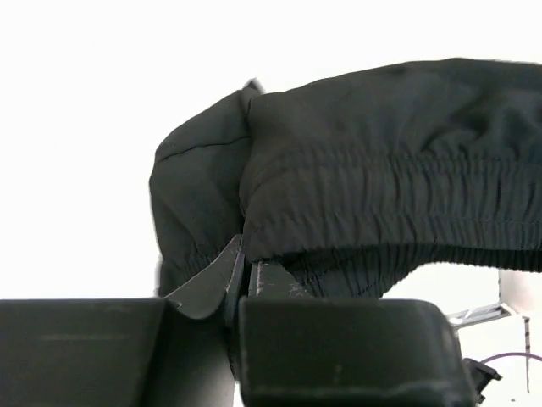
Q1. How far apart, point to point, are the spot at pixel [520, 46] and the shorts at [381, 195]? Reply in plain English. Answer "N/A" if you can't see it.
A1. Estimated: 778 mm.

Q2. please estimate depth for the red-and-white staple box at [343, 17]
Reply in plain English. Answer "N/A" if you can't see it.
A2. N/A

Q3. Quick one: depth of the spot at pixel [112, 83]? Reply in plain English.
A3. Its depth is about 455 mm.

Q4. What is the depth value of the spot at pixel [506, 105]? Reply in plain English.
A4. Approximately 151 mm.

